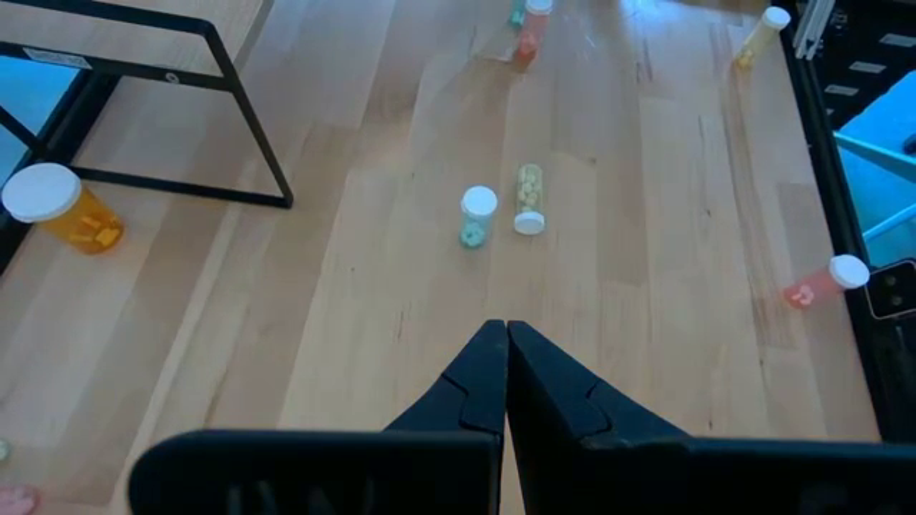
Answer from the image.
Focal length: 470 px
Hey, is the pink-red bottle near (845, 273) within 0.5 meters of your fingertips right now? Answer: Yes.
Quick one: lateral offset from the jaws to the yellowish bottle near (49, 200), in meters? Answer: Left: 0.300 meters.
Question for the scene: gripper goes 0.5 meters ahead in its facing direction — is the yellowish bottle near (49, 200) still beyond it? Answer: No.
